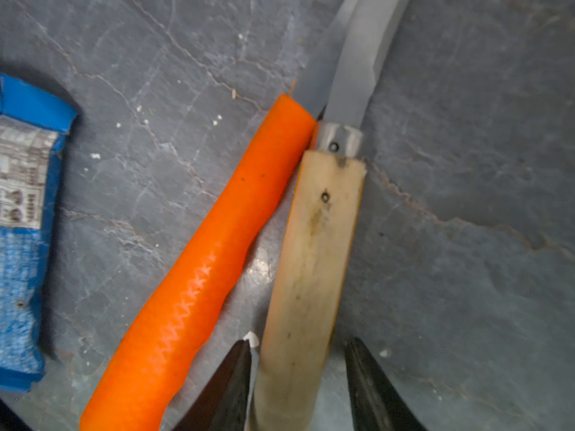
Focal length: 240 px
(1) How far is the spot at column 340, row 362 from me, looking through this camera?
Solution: Approx. 97 mm
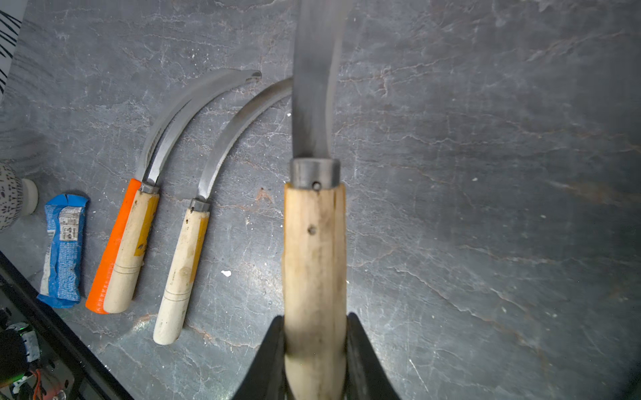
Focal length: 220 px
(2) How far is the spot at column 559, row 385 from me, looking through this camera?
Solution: Approx. 148 mm
